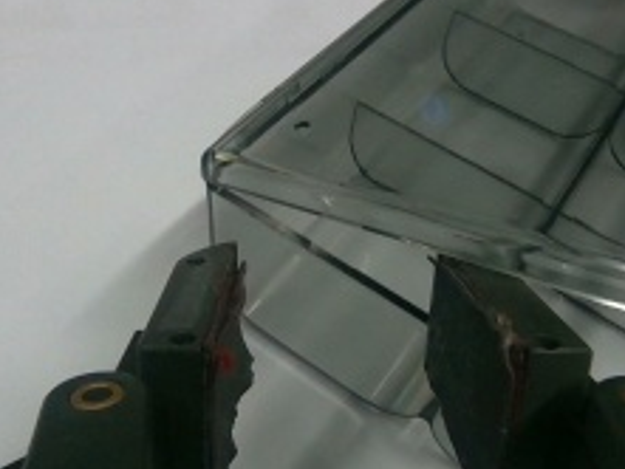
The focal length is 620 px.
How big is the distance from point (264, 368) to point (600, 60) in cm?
17.7

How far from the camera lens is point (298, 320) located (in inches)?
6.18

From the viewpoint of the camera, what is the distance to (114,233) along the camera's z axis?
0.170m

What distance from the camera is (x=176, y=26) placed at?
9.08 inches

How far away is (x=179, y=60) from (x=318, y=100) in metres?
0.086

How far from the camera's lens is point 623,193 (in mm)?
199

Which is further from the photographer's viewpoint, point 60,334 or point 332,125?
point 332,125

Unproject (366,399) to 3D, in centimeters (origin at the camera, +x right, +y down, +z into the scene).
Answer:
(1.3, 4.0, 14.6)

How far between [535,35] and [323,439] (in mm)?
179

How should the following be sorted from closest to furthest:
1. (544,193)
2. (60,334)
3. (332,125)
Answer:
(60,334) < (332,125) < (544,193)

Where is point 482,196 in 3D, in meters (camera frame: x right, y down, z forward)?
(0.051, -0.011, 0.190)

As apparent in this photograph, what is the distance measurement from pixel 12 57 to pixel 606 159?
20.2 cm

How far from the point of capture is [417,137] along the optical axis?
20.3 cm

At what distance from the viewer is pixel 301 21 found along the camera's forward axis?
24.0 cm

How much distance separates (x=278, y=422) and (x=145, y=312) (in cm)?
4.5

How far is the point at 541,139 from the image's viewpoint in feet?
0.690

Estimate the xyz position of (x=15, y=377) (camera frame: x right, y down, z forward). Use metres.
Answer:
(-0.071, 0.034, 0.141)

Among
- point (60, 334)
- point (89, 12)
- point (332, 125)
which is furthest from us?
point (89, 12)

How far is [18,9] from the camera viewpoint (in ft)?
0.745

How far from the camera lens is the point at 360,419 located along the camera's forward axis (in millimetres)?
144

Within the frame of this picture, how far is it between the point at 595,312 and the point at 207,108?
0.435ft

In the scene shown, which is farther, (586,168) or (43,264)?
(586,168)

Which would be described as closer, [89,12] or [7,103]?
[7,103]
